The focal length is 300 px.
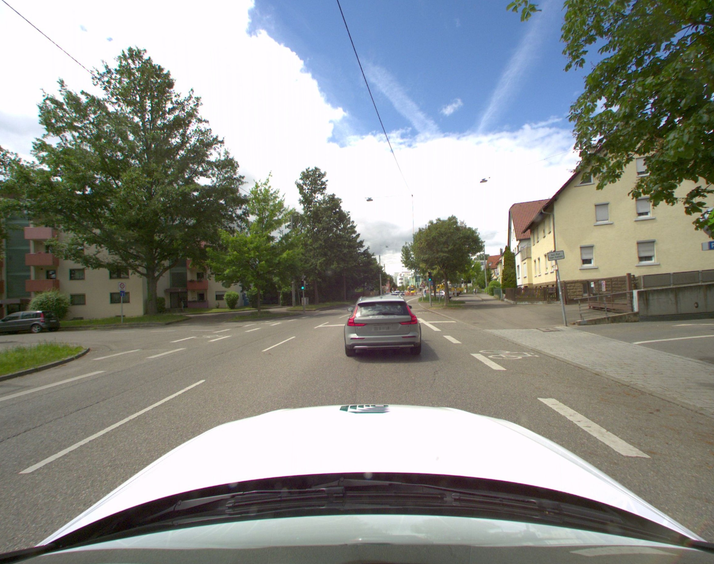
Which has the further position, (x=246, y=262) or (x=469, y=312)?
(x=246, y=262)

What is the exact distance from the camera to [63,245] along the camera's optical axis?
88.4 ft

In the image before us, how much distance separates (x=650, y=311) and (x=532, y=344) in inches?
317

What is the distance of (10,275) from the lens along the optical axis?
1248 inches

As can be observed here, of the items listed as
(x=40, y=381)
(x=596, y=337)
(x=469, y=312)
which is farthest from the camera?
(x=469, y=312)

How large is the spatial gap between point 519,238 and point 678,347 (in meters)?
34.3

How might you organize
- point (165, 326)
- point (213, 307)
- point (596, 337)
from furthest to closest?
point (213, 307) → point (165, 326) → point (596, 337)

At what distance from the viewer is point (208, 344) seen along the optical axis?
10980 mm

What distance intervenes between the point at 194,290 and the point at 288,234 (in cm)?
2269

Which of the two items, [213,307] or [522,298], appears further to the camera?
[213,307]

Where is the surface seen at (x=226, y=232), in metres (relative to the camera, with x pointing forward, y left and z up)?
(27.43, 11.88, 4.45)

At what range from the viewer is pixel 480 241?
79.8ft

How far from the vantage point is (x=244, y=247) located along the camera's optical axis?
24.1 meters

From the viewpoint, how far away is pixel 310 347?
29.5ft

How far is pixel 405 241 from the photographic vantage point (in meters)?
40.9

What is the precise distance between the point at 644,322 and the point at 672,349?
606 centimetres

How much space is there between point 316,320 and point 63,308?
92.4ft

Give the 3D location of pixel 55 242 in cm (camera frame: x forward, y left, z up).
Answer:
(3286, 3278, 416)

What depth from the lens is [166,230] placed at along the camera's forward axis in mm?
23176

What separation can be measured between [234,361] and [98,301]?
35548mm

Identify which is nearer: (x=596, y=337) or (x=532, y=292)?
(x=596, y=337)

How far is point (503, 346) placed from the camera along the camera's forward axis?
8050mm

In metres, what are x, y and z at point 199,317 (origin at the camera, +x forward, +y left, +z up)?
(30.08, 15.87, -3.53)
